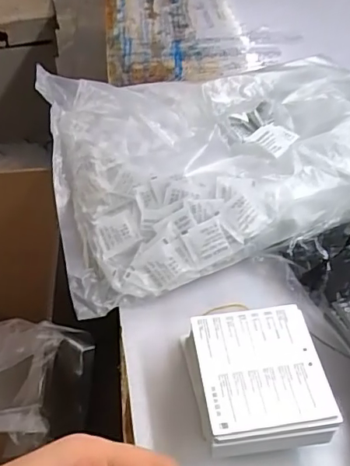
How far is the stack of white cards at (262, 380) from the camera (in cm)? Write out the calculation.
Edge pixels: (245, 309), (277, 450)
True size ≈ 11.5 cm
Size in pixels = sqrt((277 - 245)^2 + (450 - 309)^2) = 145 px
Focal length ≈ 500 px
Distance = focal length * true size / size in pixels = 500 * 11.5 / 145 = 39.7 cm
